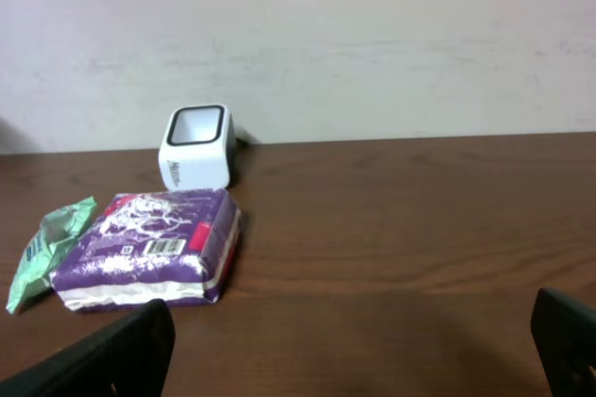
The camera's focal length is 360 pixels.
If the gripper shifted slightly left, as seen from its camera, would its distance to the mint-green packet at pixel (66, 222) become smaller or larger? Smaller
If this photo were flipped left to right, which half would the mint-green packet at pixel (66, 222) appear in, right or left? Right
